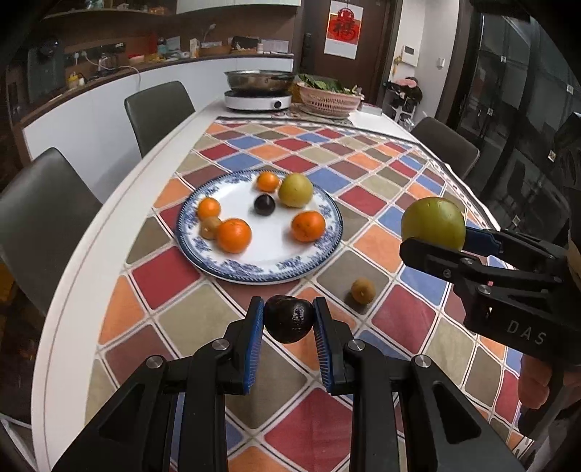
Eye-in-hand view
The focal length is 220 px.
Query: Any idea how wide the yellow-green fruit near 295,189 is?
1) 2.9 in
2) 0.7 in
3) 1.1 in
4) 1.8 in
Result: 4
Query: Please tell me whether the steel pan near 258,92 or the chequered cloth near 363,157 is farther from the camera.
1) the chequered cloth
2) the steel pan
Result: 2
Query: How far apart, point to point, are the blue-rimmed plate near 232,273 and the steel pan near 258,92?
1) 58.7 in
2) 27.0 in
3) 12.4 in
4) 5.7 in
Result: 2
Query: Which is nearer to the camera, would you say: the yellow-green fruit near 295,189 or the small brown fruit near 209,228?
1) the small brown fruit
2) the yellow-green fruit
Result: 1
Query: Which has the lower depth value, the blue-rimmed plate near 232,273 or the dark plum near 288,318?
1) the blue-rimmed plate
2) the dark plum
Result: 2
